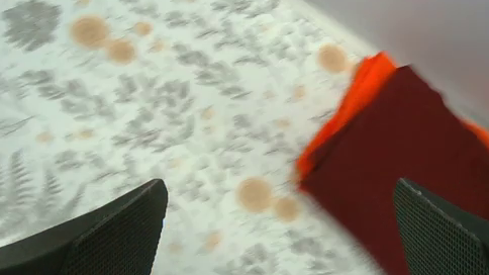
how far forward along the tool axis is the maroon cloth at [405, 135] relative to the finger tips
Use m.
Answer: around 0.222 m
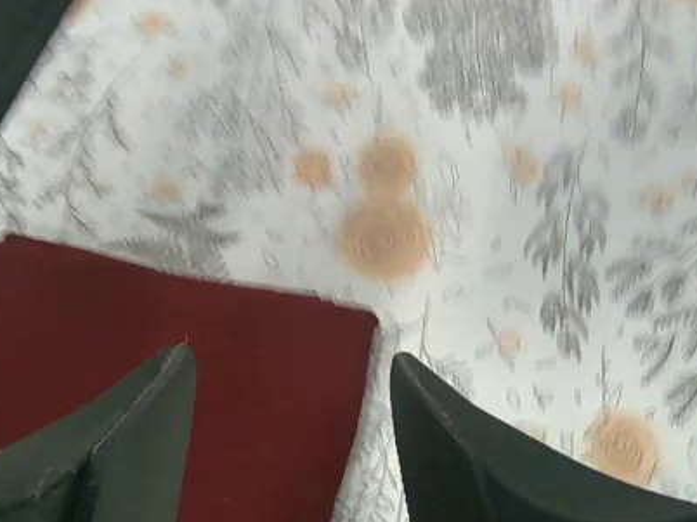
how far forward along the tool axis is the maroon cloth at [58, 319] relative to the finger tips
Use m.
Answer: around 0.123 m
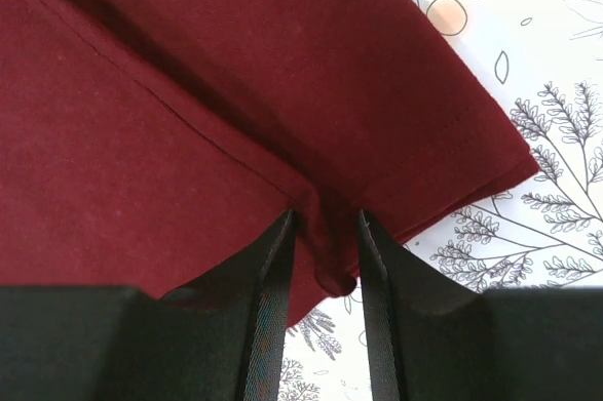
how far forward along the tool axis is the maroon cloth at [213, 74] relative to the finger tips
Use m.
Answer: around 0.037 m
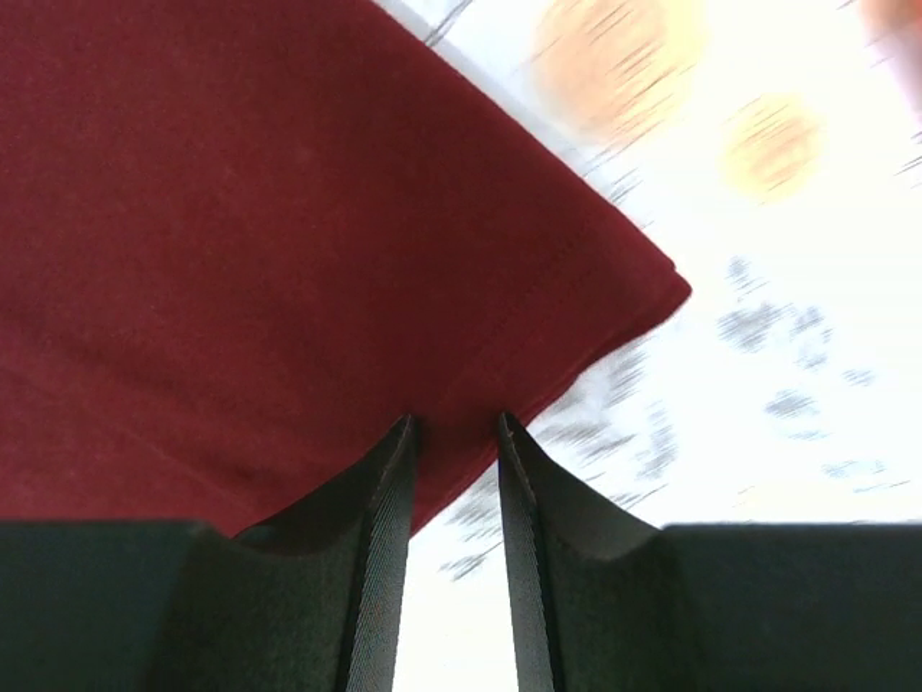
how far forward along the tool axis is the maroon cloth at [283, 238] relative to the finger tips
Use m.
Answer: around 0.027 m
